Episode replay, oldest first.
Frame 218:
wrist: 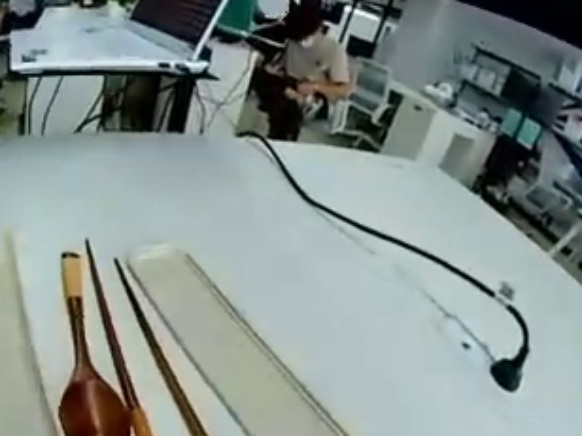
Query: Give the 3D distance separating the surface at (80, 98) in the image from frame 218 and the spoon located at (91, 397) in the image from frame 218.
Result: 176.2 centimetres.
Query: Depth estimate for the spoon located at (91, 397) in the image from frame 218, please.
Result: 17.5 centimetres.
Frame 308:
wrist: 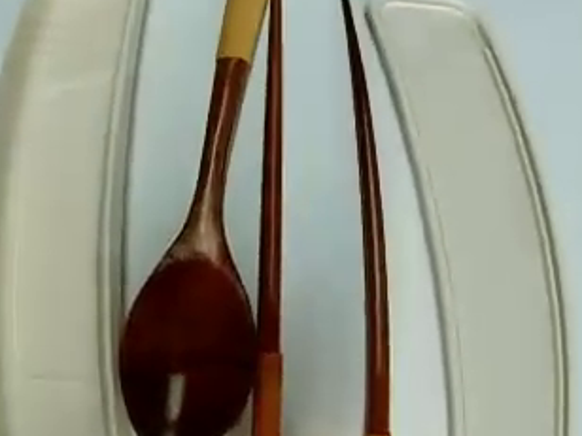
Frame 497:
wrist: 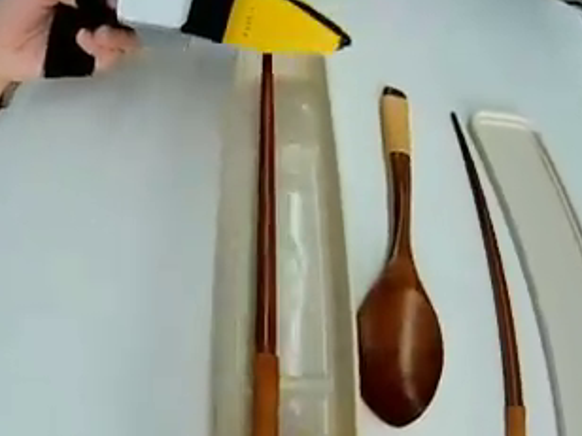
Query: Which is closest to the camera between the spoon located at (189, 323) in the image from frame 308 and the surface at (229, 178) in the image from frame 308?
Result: The spoon located at (189, 323) in the image from frame 308.
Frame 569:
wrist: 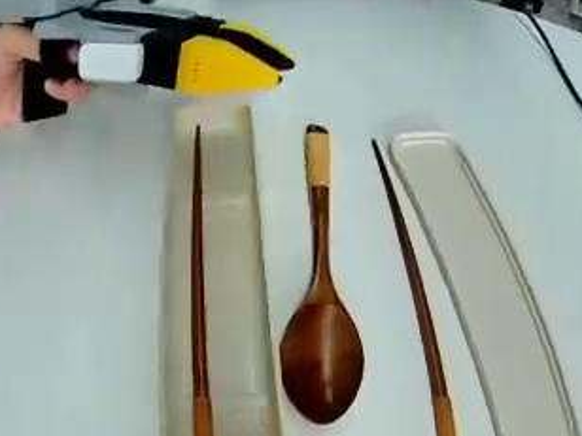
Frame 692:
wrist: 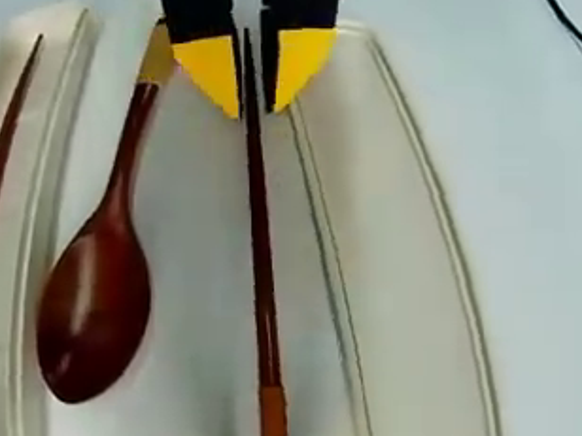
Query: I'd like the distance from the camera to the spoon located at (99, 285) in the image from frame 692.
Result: 11.3 centimetres.
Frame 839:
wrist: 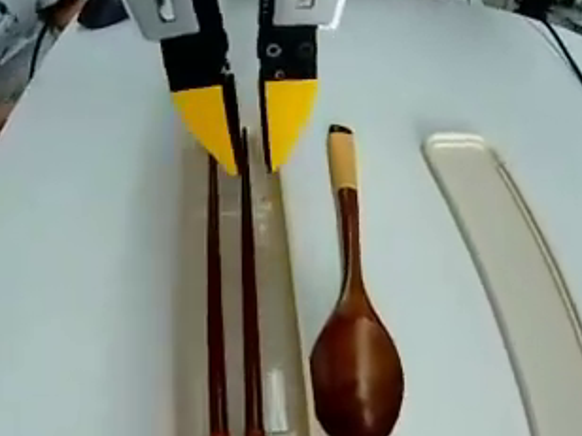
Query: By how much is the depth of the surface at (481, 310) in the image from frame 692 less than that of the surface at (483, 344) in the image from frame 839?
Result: 3.0 centimetres.
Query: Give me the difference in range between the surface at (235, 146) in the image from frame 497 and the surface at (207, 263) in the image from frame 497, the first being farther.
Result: 3.1 centimetres.
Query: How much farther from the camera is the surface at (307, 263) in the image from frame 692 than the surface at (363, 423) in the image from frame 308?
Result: 2.7 centimetres.
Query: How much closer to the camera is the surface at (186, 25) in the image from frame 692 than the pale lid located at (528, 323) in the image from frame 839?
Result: 5.7 centimetres.
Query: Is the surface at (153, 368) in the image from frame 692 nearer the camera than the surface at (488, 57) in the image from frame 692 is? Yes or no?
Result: Yes.
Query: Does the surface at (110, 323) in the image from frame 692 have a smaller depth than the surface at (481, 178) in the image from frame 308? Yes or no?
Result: Yes.
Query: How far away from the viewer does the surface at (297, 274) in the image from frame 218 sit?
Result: 36.9 centimetres.
